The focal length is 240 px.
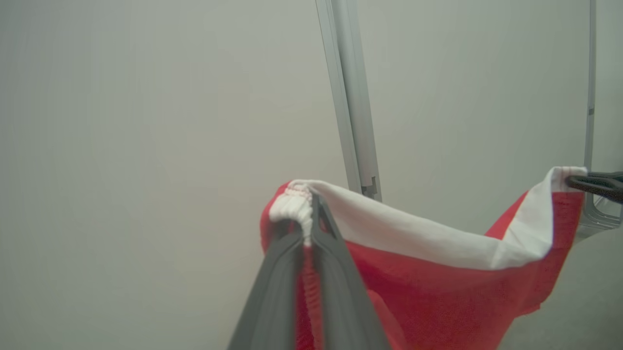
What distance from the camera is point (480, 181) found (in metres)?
0.58

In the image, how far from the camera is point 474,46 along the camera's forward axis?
491mm

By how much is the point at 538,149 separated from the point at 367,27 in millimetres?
568

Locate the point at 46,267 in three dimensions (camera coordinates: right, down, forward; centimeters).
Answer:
(-30.0, 9.2, 25.7)

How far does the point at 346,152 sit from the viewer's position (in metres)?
0.43

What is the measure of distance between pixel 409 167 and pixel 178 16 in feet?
1.48

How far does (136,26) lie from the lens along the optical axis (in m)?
0.27

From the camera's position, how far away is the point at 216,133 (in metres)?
0.32

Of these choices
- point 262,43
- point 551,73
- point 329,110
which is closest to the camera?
point 262,43

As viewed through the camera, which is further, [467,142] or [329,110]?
[467,142]

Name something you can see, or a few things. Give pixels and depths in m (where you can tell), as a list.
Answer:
- metal post [346, 97]: 0.415 m
- garment [453, 286]

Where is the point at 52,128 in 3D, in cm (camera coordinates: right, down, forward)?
(-28.0, -6.4, 24.7)

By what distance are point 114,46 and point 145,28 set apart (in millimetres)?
41

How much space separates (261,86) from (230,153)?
0.11m

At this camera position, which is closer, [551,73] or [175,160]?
[175,160]

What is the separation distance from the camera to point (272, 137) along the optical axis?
360mm

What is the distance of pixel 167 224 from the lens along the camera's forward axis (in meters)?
0.31

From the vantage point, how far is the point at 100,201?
10.83 inches
